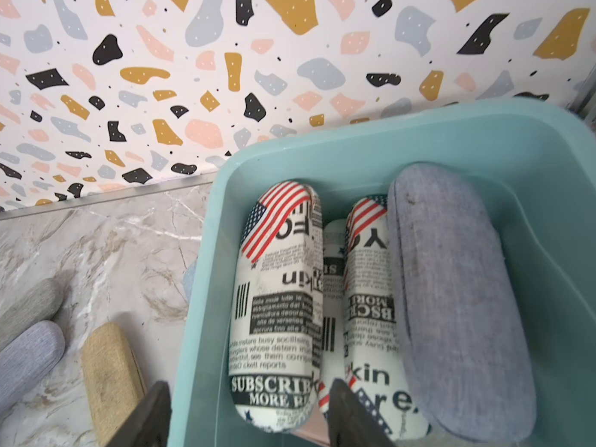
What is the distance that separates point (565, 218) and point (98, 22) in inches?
17.69

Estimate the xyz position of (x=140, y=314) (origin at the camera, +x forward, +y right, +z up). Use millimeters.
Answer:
(368, -221, -119)

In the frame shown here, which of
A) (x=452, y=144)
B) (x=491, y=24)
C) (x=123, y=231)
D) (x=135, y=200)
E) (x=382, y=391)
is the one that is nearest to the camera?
(x=382, y=391)

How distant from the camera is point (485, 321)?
16.9 cm

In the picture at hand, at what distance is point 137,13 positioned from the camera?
30.5 cm

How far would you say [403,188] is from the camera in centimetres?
21.2

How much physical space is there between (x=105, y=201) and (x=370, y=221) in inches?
19.78

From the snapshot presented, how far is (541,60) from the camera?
38.8cm

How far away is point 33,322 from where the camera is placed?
0.357 meters

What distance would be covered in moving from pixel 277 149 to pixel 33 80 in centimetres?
39.4

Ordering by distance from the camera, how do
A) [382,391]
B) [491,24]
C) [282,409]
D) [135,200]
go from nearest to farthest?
[282,409], [382,391], [491,24], [135,200]

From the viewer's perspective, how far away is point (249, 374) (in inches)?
6.34

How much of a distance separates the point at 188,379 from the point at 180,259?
0.279 m

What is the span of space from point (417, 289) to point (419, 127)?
0.332 feet

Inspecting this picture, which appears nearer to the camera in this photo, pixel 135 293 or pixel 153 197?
pixel 135 293

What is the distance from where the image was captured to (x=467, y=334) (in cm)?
16.3

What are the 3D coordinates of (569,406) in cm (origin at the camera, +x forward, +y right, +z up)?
(19.0, 15.1, -9.7)

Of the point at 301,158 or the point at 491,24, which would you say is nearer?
the point at 301,158

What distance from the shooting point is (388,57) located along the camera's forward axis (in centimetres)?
37.1

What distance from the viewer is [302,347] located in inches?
6.29

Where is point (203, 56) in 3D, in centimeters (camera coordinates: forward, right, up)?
(35.0, -11.9, 19.4)

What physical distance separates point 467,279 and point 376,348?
63 mm

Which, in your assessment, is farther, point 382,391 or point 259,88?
point 259,88
